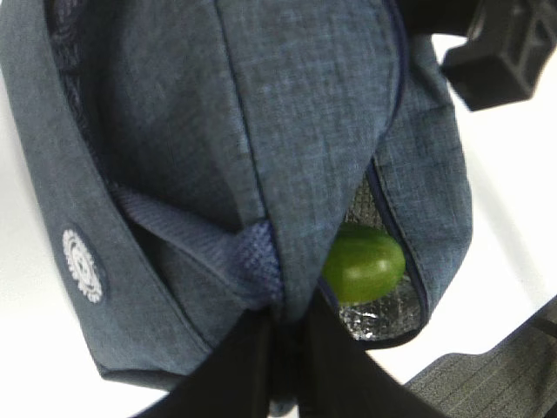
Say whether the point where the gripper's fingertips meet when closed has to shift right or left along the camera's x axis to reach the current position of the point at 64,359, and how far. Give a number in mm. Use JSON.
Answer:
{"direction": "left", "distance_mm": 130}

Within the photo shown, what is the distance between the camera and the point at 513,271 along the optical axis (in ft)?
1.394

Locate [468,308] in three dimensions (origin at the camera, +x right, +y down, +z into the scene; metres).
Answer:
(0.172, 0.103, 0.391)

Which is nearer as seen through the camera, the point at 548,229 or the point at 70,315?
the point at 70,315

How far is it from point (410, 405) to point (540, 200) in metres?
0.476

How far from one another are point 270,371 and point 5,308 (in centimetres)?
23.9

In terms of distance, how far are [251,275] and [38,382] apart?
0.737 feet

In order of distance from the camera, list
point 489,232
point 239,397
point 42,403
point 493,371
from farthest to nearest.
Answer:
point 493,371
point 489,232
point 42,403
point 239,397

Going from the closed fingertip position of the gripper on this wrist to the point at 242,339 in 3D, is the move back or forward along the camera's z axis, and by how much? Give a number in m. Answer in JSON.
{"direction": "back", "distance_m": 0.033}

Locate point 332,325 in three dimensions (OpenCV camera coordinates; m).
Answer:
(0.012, 0.029, 0.095)

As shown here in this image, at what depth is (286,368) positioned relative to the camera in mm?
100

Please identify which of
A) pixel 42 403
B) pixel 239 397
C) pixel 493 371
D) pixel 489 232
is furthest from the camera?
pixel 493 371

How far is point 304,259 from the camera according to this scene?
95mm

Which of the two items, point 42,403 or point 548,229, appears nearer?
point 42,403

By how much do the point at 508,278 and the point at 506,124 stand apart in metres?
0.169

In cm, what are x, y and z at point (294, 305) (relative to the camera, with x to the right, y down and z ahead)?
(0.4, 2.5, 9.5)

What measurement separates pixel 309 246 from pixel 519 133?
0.468 meters

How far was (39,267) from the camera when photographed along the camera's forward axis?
10.39 inches

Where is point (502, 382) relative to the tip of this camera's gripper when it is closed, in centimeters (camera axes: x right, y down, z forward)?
(66.0, 52.1, 115.7)

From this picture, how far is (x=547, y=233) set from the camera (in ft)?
1.500

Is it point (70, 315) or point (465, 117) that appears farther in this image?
point (465, 117)

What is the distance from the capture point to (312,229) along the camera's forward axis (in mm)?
97

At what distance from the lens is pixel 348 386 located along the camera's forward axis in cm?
7.2

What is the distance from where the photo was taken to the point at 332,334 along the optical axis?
0.090 meters

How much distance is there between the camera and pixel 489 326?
15.58 inches

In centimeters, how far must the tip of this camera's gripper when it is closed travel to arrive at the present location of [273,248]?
3.4

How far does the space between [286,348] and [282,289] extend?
15 mm
